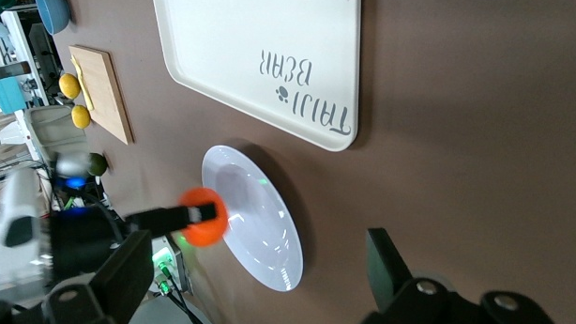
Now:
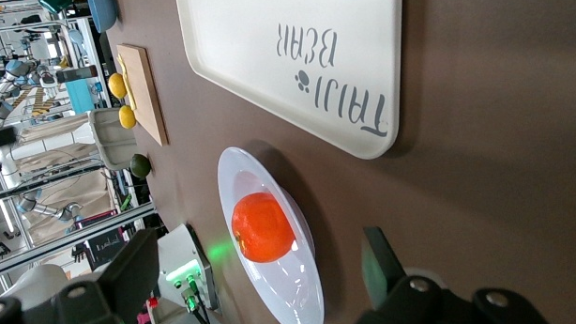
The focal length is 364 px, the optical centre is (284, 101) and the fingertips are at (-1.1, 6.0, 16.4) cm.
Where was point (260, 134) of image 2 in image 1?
[240, 133]
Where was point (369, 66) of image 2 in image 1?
[336, 86]
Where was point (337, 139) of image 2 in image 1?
[311, 137]
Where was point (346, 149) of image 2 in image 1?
[318, 144]
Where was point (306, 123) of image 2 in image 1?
[285, 125]
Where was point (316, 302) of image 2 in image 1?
[297, 261]
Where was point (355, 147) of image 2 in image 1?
[325, 143]
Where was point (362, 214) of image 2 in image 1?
[331, 190]
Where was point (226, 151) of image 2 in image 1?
[212, 149]
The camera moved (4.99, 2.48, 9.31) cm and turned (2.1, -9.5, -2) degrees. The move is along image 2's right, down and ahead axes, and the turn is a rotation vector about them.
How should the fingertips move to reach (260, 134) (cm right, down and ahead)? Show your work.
Same point in image 1: (240, 133)
Lens distortion: small
Without the rotation = (240, 133) rotated by (-2.1, 9.5, 2) degrees = (299, 146)
Disparity in x = 299 - 260 = 39 px
Pixels from centre = 299 - 284 = 15 px
Depth = (focal length * move right - pixels from centre * move ahead) / disparity = (364 * 4.99 - 15 * 9.31) / 39 = (1816.36 - 139.65) / 39 = 1676.71 / 39 = 43.0 cm
Right of the camera = (x - centre x) * depth / focal length = (260 - 284) * 43.0 / 364 = -2.8 cm
Down from the camera = (y - centre y) * depth / focal length = (134 - 101) * 43.0 / 364 = 3.9 cm
Offset = (right, down, depth) - fingertips = (-2.8, 3.9, 43.0) - (-1.1, 6.0, 16.4) = (-1.7, -2.1, 26.6) cm
Between the fingers? no
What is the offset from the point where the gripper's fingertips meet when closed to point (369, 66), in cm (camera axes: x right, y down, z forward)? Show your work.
Same point in image 1: (336, 86)
Lens distortion: small
Without the rotation = (336, 86) rotated by (-2.1, 9.5, 2) degrees = (400, 102)
Disparity in y = 102 - 66 = 36 px
Pixels from centre = 102 - 101 = 1 px
Depth = (focal length * move down - pixels from centre * move ahead) / disparity = (364 * 2.48 - 1 * 9.31) / 36 = (902.72 - 9.31) / 36 = 893.41 / 36 = 24.8 cm
Right of the camera = (x - centre x) * depth / focal length = (369 - 284) * 24.8 / 364 = 5.8 cm
Down from the camera = (y - centre y) * depth / focal length = (66 - 101) * 24.8 / 364 = -2.4 cm
Offset = (right, down, depth) - fingertips = (5.8, -2.4, 24.8) - (-1.1, 6.0, 16.4) = (6.9, -8.4, 8.4) cm
Between the fingers? no
